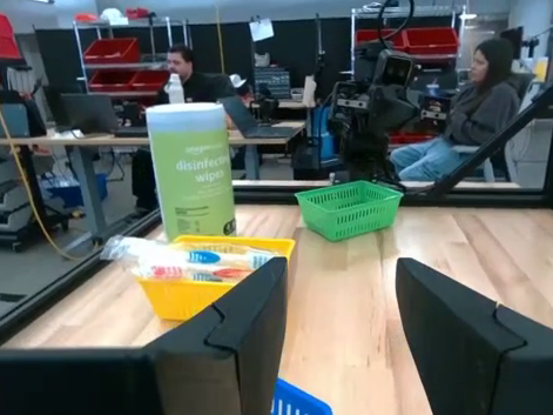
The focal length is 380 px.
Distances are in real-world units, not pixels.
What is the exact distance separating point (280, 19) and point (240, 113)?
2.43 m

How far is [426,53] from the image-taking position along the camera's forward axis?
3.94m

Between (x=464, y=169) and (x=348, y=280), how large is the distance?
383mm

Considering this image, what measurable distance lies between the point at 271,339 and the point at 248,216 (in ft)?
2.10

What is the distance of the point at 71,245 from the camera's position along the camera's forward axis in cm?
282.7

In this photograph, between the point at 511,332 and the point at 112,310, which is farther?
the point at 112,310

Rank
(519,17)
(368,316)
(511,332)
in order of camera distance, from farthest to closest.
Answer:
(519,17)
(368,316)
(511,332)

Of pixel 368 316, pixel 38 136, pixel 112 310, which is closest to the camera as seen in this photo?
pixel 368 316

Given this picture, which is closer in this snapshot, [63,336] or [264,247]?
[63,336]

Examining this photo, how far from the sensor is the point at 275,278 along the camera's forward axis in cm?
9.2

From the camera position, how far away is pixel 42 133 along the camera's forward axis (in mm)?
2461

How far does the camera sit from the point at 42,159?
296.6cm

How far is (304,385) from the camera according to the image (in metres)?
0.32

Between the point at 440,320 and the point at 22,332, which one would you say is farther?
the point at 22,332

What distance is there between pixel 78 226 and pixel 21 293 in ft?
3.35

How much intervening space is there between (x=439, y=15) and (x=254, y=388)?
4.66m

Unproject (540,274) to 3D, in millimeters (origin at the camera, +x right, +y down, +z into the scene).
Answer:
(339, 86, 455)

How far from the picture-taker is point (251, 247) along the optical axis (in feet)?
1.49

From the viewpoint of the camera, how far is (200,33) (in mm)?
4283

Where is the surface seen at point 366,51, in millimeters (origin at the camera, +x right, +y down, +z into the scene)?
(145, -249, 596)

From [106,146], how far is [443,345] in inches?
92.97

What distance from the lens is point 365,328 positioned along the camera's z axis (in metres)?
0.38

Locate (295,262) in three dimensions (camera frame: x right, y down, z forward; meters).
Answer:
(0.027, 0.076, 0.524)
